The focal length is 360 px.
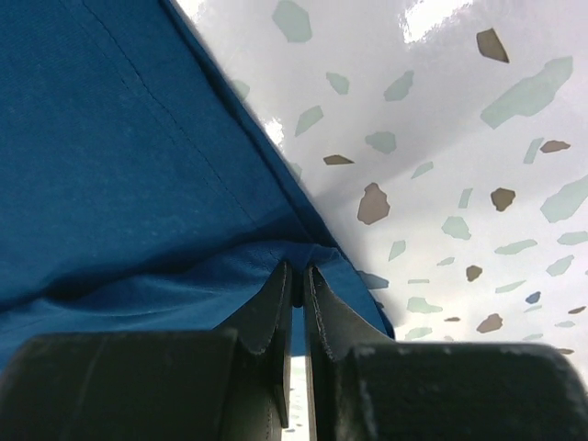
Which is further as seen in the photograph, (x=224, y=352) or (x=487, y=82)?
(x=487, y=82)

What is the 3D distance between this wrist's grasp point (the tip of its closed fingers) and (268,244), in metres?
0.020

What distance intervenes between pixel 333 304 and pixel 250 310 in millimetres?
22

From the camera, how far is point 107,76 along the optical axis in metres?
0.113

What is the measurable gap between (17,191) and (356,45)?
0.148m

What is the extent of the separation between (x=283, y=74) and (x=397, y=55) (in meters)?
0.034

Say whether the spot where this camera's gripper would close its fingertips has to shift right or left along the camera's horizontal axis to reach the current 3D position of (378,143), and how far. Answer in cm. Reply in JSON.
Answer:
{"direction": "right", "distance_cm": 2.8}

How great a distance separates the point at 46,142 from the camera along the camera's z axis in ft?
0.437

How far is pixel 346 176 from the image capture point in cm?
13.7

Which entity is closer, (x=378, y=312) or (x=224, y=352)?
(x=224, y=352)

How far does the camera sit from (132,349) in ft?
0.107

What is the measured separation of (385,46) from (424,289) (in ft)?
0.417

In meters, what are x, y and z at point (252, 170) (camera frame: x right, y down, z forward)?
(-0.019, -0.021, 0.137)

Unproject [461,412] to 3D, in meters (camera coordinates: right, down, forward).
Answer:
(0.013, 0.015, 0.029)

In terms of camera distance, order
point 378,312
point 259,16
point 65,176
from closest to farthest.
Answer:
1. point 259,16
2. point 65,176
3. point 378,312

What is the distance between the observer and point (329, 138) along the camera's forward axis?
126 mm

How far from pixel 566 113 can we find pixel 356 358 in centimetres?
12.0

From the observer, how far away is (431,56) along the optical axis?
10.3 centimetres

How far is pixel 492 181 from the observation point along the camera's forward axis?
13.3 centimetres

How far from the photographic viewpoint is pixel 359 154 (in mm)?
130

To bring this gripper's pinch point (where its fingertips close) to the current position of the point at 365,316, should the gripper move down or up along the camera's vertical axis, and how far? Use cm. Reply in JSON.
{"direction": "down", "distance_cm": 3.3}

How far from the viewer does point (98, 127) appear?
5.02 inches

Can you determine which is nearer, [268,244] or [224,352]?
[224,352]

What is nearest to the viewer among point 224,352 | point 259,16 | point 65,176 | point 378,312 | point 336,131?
point 224,352

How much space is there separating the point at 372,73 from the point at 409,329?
6.39 inches

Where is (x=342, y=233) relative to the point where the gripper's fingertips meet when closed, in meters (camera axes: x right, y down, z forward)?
(0.020, -0.015, 0.012)

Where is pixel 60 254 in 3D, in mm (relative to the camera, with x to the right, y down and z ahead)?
(-124, 15, 184)
